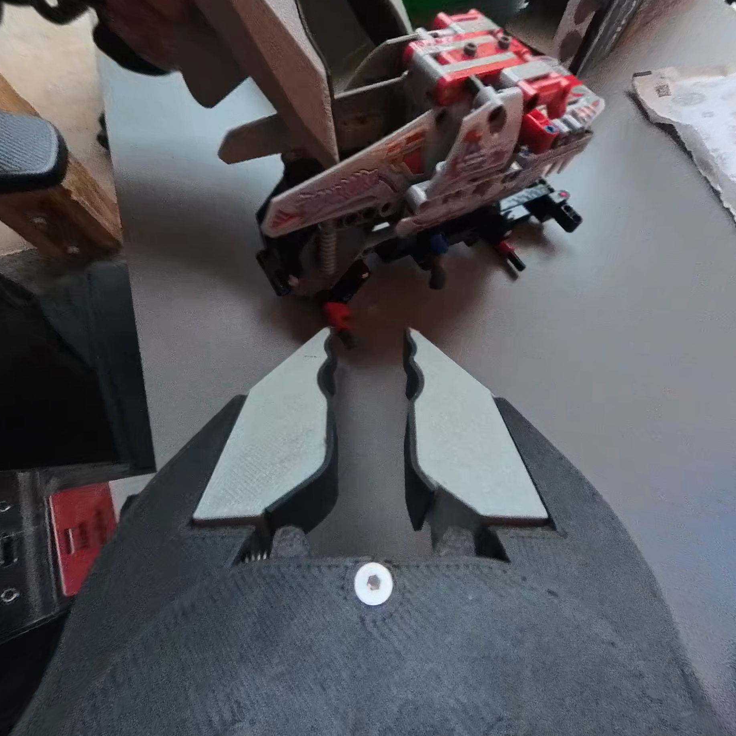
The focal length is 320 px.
[INFO] true distance the surface at (442, 127) to the surface at (442, 653): 14.4 centimeters
[INFO] further back: the surface at (442, 653) or the surface at (428, 346): the surface at (428, 346)
[INFO] further back: the surface at (246, 193) or the surface at (182, 427): the surface at (246, 193)
[INFO] distance from camera to the surface at (280, 384): 9.9 centimeters
[INFO] measured depth of the surface at (12, 633): 14.7 centimeters
[INFO] distance from camera to the surface at (442, 127): 11.4 centimeters
